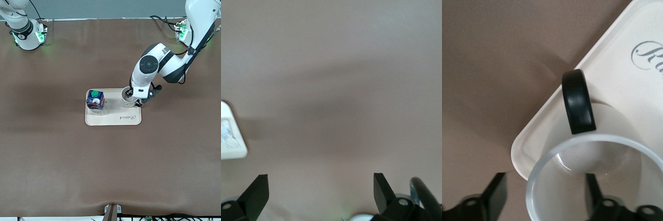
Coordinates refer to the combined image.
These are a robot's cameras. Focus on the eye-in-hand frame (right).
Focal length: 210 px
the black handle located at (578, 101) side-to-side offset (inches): 0.9 right
